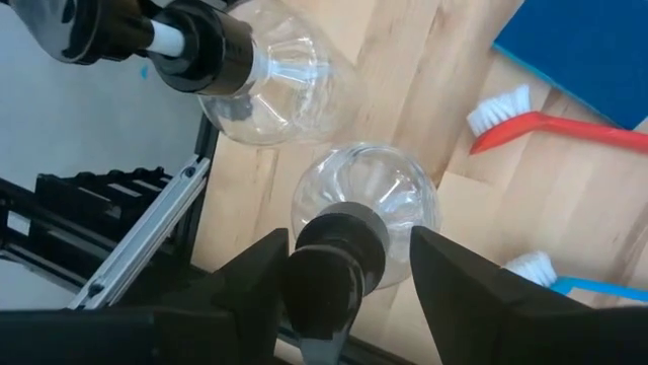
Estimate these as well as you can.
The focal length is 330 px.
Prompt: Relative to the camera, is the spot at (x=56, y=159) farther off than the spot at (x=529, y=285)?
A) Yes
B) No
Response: A)

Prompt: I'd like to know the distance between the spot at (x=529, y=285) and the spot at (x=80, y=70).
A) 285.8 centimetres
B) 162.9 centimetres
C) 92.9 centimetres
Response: B)

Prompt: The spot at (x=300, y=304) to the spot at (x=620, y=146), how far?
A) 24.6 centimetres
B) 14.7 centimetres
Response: A)

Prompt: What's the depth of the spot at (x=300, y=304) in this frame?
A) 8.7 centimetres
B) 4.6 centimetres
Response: A)

